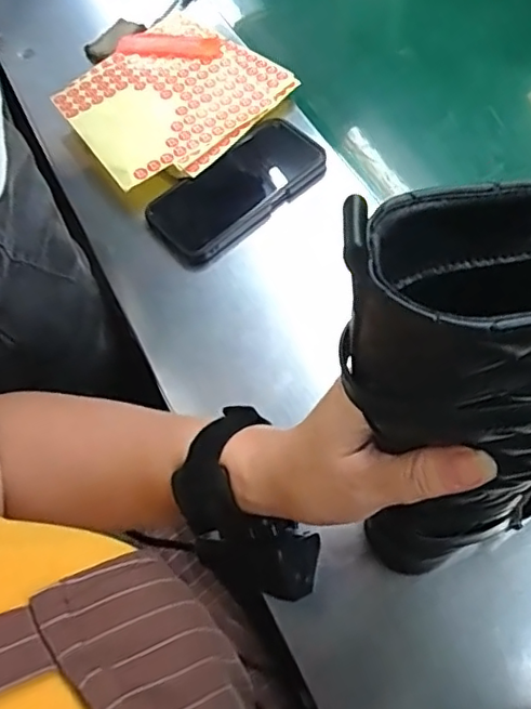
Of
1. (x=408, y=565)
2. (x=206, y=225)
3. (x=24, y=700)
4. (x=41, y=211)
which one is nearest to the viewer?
(x=24, y=700)

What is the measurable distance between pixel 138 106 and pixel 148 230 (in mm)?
131

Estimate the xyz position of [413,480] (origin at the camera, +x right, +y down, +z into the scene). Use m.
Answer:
(0.059, 0.047, 0.247)

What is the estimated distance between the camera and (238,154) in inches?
22.45

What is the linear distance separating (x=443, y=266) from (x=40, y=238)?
1.214ft

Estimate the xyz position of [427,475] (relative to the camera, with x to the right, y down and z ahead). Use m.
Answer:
(0.064, 0.045, 0.243)

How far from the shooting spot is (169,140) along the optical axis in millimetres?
569

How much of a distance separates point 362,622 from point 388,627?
2.5 centimetres

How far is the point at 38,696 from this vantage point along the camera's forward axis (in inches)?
8.70

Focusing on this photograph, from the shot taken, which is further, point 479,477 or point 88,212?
point 88,212

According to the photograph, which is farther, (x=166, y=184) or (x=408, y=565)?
(x=166, y=184)

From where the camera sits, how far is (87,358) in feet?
1.734

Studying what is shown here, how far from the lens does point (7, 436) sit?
38.6cm

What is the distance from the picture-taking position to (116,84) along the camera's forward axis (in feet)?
2.005

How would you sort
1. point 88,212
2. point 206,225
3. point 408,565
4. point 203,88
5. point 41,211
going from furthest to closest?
point 88,212
point 203,88
point 206,225
point 41,211
point 408,565

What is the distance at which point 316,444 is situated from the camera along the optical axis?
280mm

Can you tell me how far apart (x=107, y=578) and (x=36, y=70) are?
0.620 m

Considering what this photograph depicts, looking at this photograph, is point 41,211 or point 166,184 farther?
point 166,184

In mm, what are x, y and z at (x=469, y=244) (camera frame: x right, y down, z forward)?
(61, -34, 177)

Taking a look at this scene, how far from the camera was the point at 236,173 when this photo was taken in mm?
562

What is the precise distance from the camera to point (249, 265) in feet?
1.802

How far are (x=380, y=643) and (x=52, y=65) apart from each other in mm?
677

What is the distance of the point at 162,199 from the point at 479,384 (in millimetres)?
445
